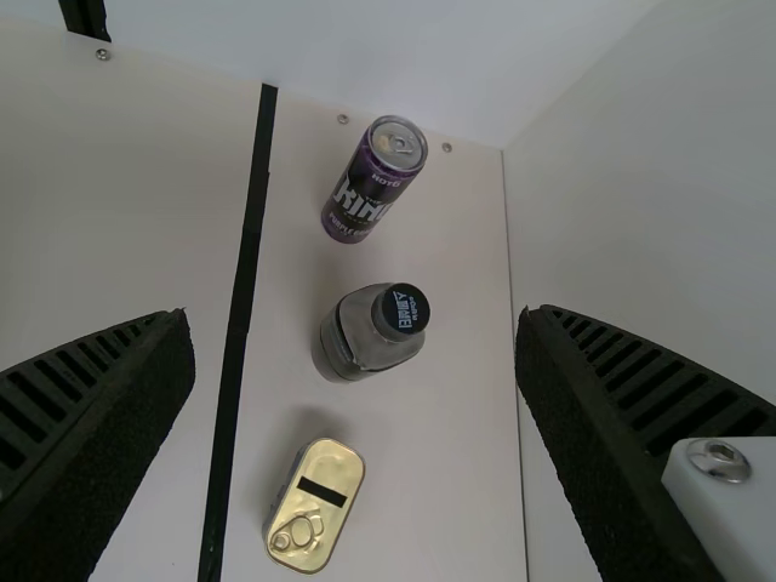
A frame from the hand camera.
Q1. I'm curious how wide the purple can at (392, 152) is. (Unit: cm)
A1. 5.2 centimetres

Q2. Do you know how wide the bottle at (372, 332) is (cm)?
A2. About 6.4 centimetres.

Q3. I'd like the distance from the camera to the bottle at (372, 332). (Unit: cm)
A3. That's 34.9 centimetres.

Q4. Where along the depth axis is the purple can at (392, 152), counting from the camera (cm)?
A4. It's roughly 39.5 centimetres from the lens.

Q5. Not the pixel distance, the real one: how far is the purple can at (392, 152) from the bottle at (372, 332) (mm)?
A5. ~153 millimetres

